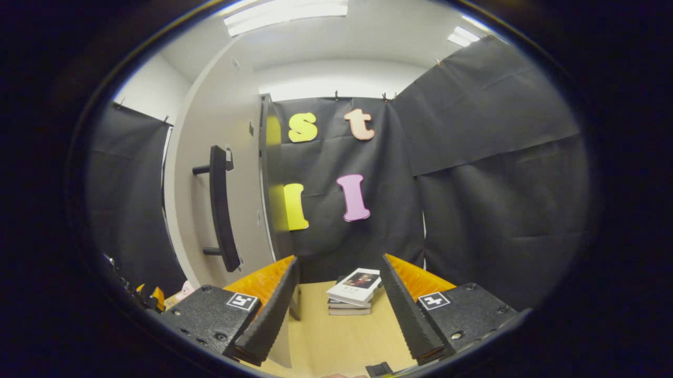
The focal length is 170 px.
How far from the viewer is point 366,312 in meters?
0.487

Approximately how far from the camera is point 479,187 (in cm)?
54.7

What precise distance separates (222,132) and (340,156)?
2.875ft

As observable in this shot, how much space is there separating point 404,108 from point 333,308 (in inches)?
55.63

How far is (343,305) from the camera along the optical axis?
0.528 metres

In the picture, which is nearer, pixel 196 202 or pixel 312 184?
pixel 196 202

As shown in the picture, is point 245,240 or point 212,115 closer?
point 212,115

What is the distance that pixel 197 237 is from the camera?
0.122m

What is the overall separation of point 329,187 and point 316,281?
2.241 feet

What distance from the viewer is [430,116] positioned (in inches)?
31.01

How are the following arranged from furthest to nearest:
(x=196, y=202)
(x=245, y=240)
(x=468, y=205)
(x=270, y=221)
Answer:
(x=468, y=205) > (x=270, y=221) > (x=245, y=240) > (x=196, y=202)

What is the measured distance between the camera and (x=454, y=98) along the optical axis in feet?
1.894

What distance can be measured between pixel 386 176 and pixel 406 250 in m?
0.574

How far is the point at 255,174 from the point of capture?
0.401m

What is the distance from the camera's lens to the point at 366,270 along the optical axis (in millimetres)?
721

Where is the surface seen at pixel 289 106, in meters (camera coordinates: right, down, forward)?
(-0.357, -0.728, 1.066)

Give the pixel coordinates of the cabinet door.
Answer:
(221,184)

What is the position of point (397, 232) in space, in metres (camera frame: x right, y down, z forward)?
(0.380, 0.287, 1.001)
